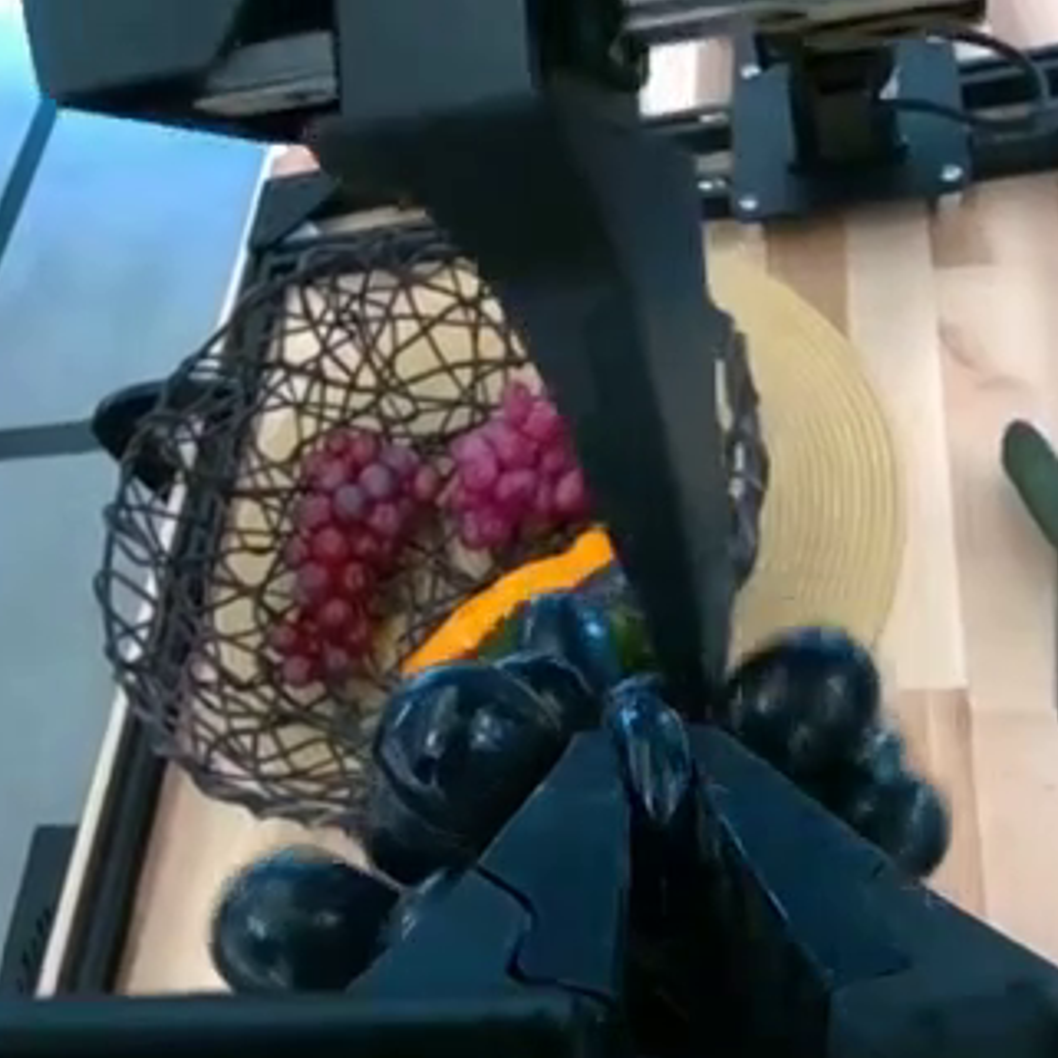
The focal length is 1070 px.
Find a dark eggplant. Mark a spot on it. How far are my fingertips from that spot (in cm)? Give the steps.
Where the fingertips would meet: pixel (640, 783), depth ~ 11.0 cm
Dark eggplant: pixel (805, 683), depth ~ 13.0 cm
Ahead = object depth - fingertip depth = 13.0 - 11.0 = 2.0 cm
Right of the fingertips ~ 2.2 cm
Down from the fingertips ~ -0.8 cm
Total distance = sqrt(ahead**2 + right**2 + down**2) = sqrt(2.0**2 + 2.2**2 + (-0.8)**2) = 3.1 cm
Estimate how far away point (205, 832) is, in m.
0.543
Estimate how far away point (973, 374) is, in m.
0.531
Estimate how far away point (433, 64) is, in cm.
10.4
